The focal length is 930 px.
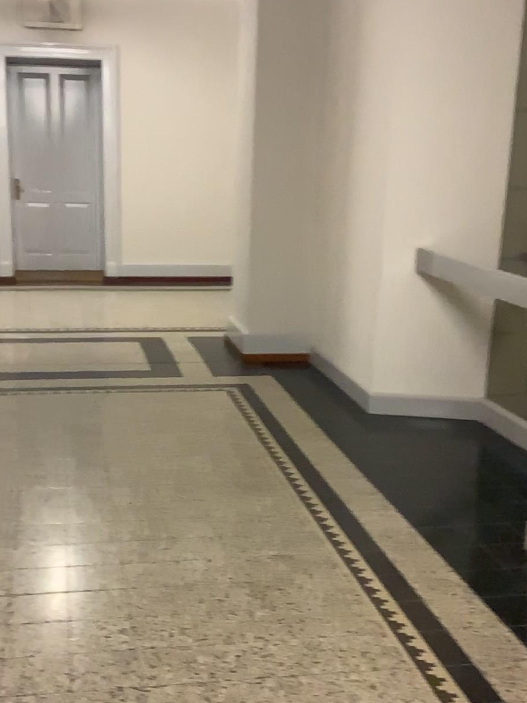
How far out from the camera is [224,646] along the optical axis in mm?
2825

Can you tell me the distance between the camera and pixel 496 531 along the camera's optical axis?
378 centimetres

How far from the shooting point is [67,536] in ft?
11.6

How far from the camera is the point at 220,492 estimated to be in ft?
13.5

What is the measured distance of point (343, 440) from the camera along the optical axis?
4.94 metres

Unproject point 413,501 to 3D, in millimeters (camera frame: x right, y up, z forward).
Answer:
(649, -653, 4089)

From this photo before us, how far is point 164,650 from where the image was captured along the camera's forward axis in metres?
2.78

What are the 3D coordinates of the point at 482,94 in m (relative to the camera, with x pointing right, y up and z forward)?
(1.15, 1.35, 5.04)

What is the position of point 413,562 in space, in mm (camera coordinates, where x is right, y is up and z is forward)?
(550, -779, 3455)

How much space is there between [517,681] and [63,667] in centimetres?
132

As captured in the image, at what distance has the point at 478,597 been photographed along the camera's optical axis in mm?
3202

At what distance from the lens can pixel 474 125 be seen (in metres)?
5.09

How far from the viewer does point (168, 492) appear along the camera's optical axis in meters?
4.07
